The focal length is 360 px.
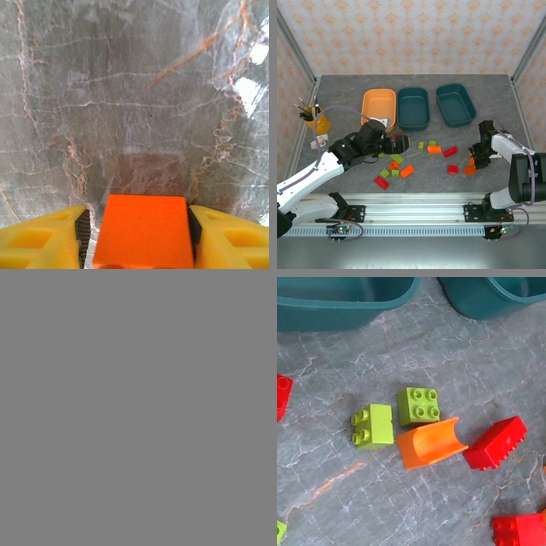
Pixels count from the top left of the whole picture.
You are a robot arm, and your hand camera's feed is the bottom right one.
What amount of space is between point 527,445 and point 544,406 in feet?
0.209

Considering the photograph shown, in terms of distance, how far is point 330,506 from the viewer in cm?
27.6

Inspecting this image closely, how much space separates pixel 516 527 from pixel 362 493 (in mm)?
150

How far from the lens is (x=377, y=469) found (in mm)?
307

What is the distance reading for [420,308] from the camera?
38.3 cm

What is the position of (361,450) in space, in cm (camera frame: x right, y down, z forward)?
(-4.2, 3.3, 30.4)

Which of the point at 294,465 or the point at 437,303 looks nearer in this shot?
the point at 294,465

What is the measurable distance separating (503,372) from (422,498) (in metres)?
0.186

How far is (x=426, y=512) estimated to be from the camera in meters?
0.322

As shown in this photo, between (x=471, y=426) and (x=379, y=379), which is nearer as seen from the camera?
(x=379, y=379)

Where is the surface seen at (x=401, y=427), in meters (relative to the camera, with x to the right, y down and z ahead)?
(-0.010, 0.015, 0.331)

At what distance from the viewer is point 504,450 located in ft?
1.152

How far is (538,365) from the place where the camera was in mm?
465

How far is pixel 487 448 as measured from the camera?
13.40 inches

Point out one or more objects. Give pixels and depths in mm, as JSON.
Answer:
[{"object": "red brick", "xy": [518, 530], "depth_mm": 334}]

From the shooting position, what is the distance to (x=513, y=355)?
0.445 meters

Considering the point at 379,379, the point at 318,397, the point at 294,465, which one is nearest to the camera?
the point at 294,465

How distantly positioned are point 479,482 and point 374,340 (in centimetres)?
17.3
